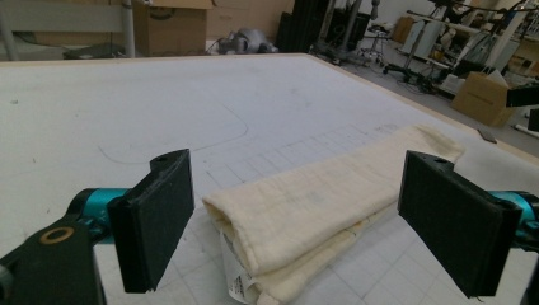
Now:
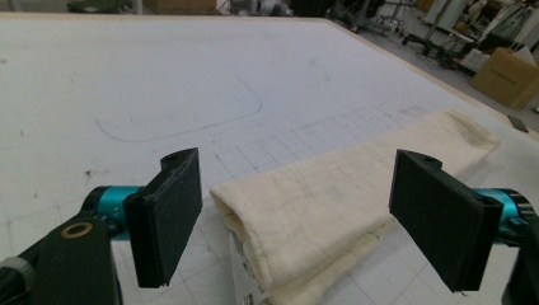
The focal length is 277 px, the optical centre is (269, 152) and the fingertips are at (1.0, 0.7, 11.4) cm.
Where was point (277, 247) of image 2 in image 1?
[263, 241]
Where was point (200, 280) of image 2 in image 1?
[196, 275]
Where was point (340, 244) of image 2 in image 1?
[318, 238]
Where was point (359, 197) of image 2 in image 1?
[335, 200]
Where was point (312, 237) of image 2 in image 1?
[293, 233]
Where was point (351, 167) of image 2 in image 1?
[328, 175]
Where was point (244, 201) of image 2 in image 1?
[232, 203]
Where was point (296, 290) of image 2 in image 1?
[281, 278]
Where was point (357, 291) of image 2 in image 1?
[338, 280]
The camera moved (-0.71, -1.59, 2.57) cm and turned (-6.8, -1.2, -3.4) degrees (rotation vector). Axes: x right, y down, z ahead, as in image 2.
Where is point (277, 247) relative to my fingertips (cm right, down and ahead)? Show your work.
In image 1: (263, 241)
Lens distortion: small
Corrected for the turn = (263, 241) rotated by (6.8, 1.2, 3.4) degrees = (265, 206)
Parallax in y = 206 - 247 = -41 px
Pixels from centre = 206 - 152 = 54 px
Depth = (focal length * move down - pixels from centre * move ahead) / parallax = (277 * (-1.59) - 54 * 2.57) / (-41) = (-440.43 - 138.78) / (-41) = -579.21 / (-41) = 14.1 cm
Right of the camera = (x - centre x) * depth / focal length = (277 - 269) * 14.1 / 277 = 0.4 cm
Down from the camera = (y - centre y) * depth / focal length = (247 - 152) * 14.1 / 277 = 4.8 cm
Offset = (right, down, depth) - fingertips = (0.4, 4.8, 14.1) - (1.0, 0.7, 11.4) = (-0.6, 4.1, 2.7) cm
Between the fingers? no
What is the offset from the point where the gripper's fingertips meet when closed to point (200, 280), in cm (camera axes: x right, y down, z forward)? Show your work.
In image 1: (196, 275)
Lens distortion: small
Corrected for the turn = (196, 275) rotated by (6.8, 1.2, 3.4) degrees = (199, 233)
Parallax in y = 233 - 280 = -47 px
Pixels from centre = 233 - 152 = 81 px
Depth = (focal length * move down - pixels from centre * move ahead) / parallax = (277 * (-1.59) - 81 * 2.57) / (-47) = (-440.43 - 208.17) / (-47) = -648.6 / (-47) = 13.8 cm
Right of the camera = (x - centre x) * depth / focal length = (200 - 269) * 13.8 / 277 = -3.4 cm
Down from the camera = (y - centre y) * depth / focal length = (280 - 152) * 13.8 / 277 = 6.4 cm
Offset = (right, down, depth) - fingertips = (-3.4, 6.4, 13.8) - (1.0, 0.7, 11.4) = (-4.4, 5.7, 2.4) cm
Between the fingers? no
